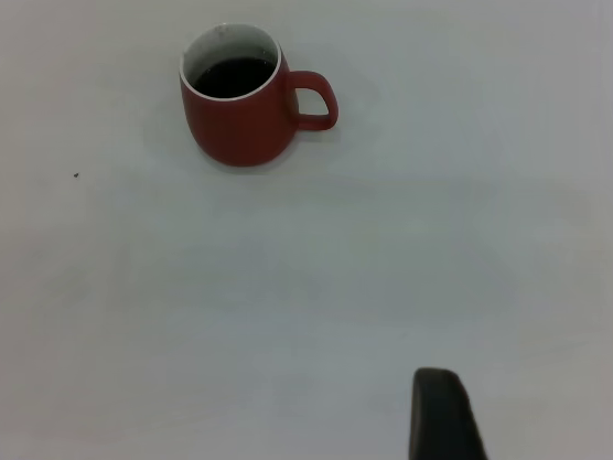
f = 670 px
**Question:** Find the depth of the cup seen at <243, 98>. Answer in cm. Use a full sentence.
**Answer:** The estimated depth of the cup seen at <243, 98> from the camera is 49.3 cm.

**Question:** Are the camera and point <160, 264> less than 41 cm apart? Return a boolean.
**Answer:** False

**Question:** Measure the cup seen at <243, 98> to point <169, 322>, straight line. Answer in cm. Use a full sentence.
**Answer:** In the real scene, the cup seen at <243, 98> and point <169, 322> are separated by 17.6 cm, point to point.

